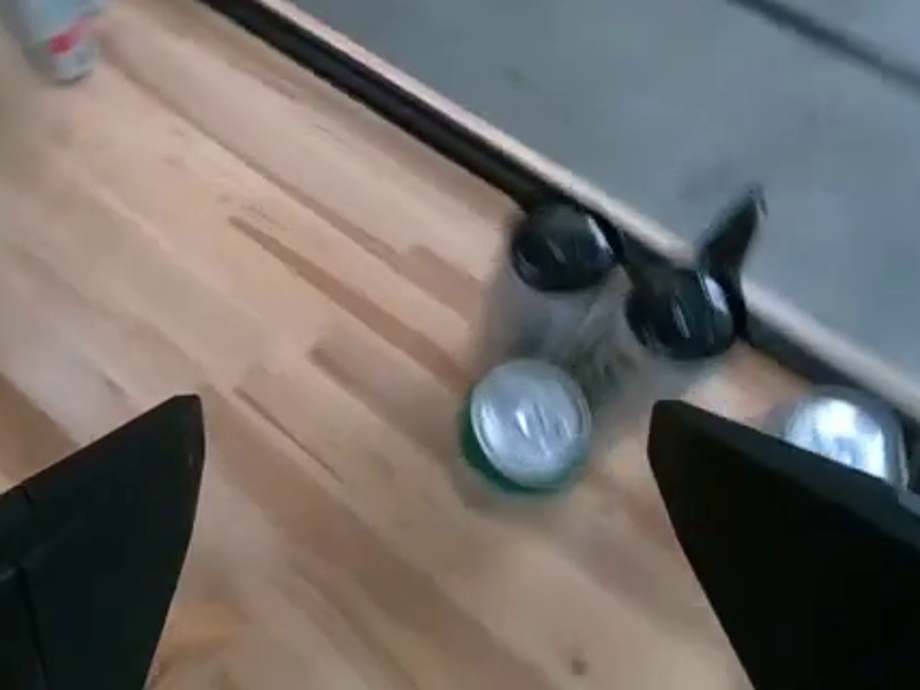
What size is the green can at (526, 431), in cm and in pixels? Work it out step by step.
Physical size ~ 6.1 cm
Endpoints: (526, 360), (526, 493)
Size in pixels = 493 - 360 = 133 px
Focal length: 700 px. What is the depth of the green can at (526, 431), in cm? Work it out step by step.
Distance from the camera = focal length * physical size / size in pixels = 700 * 6.1 / 133 = 32.1 cm
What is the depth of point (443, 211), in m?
0.501
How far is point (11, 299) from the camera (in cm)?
48.7
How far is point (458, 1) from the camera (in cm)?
172.5
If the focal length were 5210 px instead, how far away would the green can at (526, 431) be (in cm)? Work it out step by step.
Distance from the camera = focal length * physical size / size in pixels = 5210 * 6.1 / 133 = 239.0 cm
